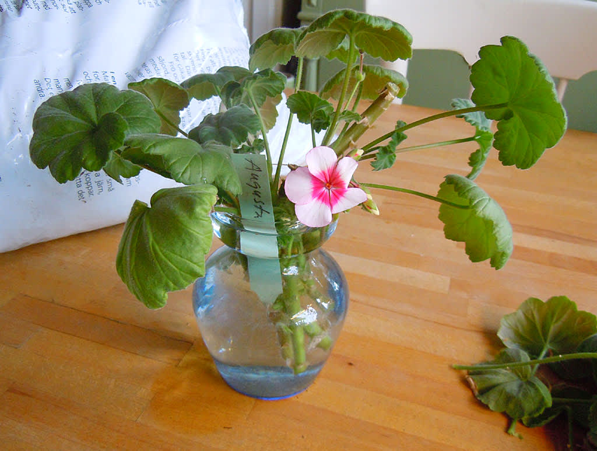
Judging from the image, the paper label tag @ (259, 225) is about 2.9 inches long.
The blue glass vase @ (270, 306) has a width of 3.3 inches.
Comparing the blue glass vase @ (270, 306) and the green leaf @ (519, 101), the more distant object is the blue glass vase.
The paper label tag @ (259, 225) has a depth from the camera of 15.0 inches.
The true width of the paper label tag @ (259, 225) is 0.7 inches.
